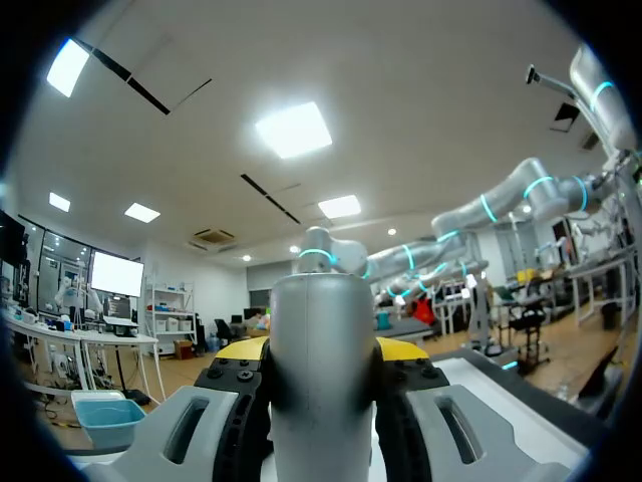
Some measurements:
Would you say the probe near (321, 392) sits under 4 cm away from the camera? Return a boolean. False
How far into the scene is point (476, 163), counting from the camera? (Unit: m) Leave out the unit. 2.354
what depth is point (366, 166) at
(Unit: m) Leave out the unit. 2.538
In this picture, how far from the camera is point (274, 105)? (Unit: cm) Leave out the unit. 154.0
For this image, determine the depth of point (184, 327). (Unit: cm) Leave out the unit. 370.3
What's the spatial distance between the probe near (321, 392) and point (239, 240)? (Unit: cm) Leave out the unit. 475.9
